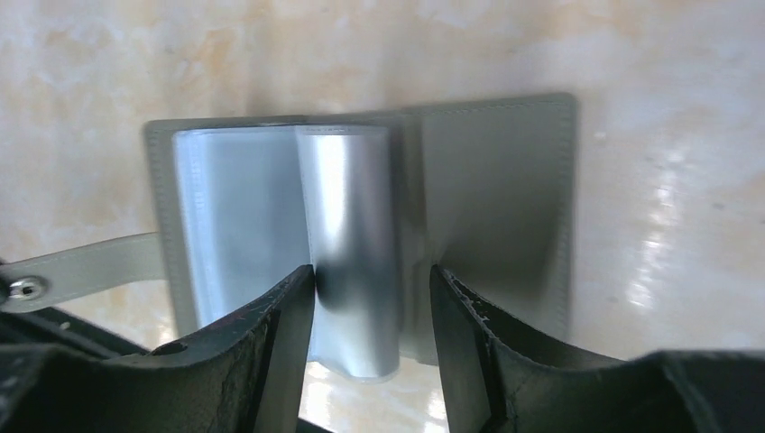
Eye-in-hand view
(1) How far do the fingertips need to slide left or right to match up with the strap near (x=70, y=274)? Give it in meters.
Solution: left by 0.112
